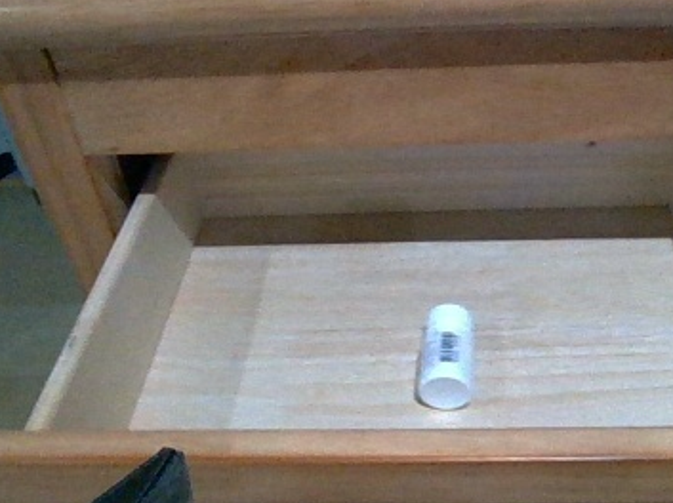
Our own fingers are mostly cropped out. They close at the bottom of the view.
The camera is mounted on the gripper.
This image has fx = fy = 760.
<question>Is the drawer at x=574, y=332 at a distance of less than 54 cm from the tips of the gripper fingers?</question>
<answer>yep</answer>
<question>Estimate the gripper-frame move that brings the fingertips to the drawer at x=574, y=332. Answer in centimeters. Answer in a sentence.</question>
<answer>Using the gripper's own axes, the move from the fingertips to the drawer at x=574, y=332 is 8.1 cm to the right, 15.6 cm down and 30.3 cm forward.</answer>
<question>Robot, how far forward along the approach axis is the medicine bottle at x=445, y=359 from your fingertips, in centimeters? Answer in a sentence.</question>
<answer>The fingertips would draw level with the medicine bottle at x=445, y=359 after a forward move of 25.6 cm.</answer>
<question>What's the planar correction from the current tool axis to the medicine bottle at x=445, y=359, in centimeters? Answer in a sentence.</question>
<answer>Aligning the claw with the medicine bottle at x=445, y=359 in the gripper's frame takes 0.4 cm to the right and 14.5 cm down.</answer>
